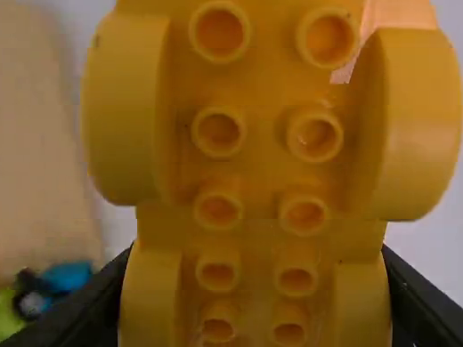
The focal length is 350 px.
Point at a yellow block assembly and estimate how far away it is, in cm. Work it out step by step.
Pixel: (266, 97)
Edge pixels: (88, 161), (456, 161)
Apparent size = 456 - 88 = 368 px
Actual size ~ 6.0 cm
Distance = focal length * actual size / apparent size = 350 * 6.0 / 368 = 5.7 cm
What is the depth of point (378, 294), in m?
0.067
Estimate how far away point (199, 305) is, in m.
0.079
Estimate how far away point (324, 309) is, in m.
0.079
